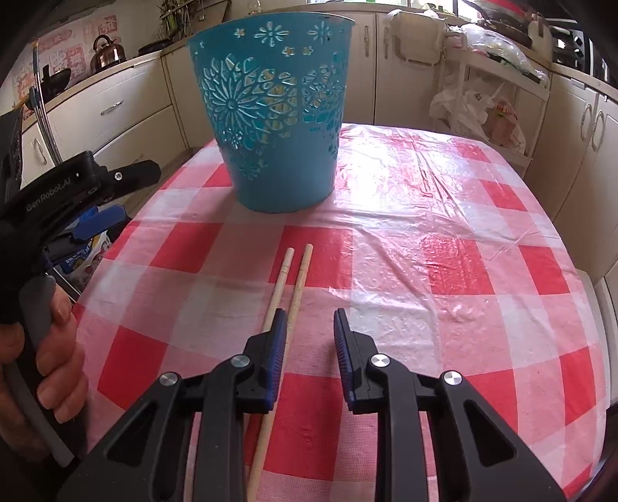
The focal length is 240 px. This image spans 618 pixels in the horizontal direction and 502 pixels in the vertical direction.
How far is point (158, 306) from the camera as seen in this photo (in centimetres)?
14.5

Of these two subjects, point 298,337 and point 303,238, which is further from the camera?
point 303,238

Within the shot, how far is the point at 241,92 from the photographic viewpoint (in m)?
0.118

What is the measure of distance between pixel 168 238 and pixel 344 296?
6.52 inches

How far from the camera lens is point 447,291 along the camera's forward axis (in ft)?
0.465

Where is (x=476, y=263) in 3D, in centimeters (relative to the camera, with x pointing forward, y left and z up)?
(15.4, -13.0, -0.4)

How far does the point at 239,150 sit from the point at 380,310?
5.83 inches

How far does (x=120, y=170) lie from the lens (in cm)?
9.9

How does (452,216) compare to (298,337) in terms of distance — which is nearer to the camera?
(298,337)

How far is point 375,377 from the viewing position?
73 millimetres

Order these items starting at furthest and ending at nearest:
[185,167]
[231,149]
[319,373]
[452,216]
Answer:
[185,167] > [452,216] > [231,149] > [319,373]

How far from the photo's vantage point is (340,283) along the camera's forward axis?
15.3cm

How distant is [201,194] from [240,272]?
126mm

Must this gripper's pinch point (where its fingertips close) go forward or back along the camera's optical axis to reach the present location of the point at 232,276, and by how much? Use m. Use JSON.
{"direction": "forward", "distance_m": 0.032}

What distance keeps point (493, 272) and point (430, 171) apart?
0.491ft

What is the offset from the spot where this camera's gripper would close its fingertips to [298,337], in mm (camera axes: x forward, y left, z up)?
(1, 8, -9)

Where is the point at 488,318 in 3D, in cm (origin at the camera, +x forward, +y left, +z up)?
(12.3, -11.9, -4.0)

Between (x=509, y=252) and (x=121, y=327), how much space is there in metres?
0.326

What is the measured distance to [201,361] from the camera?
12.0cm

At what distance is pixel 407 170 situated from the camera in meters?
0.244

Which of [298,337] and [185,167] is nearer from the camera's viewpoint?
[298,337]

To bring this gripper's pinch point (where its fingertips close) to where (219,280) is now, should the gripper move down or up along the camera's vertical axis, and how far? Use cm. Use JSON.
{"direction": "up", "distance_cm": 2.1}

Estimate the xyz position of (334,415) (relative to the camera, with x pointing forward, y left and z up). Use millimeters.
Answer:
(100, -12, -78)

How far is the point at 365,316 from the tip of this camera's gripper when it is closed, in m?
0.032

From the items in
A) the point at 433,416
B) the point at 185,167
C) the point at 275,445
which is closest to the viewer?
the point at 433,416

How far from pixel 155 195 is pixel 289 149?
0.199 metres

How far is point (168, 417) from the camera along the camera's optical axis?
0.049m
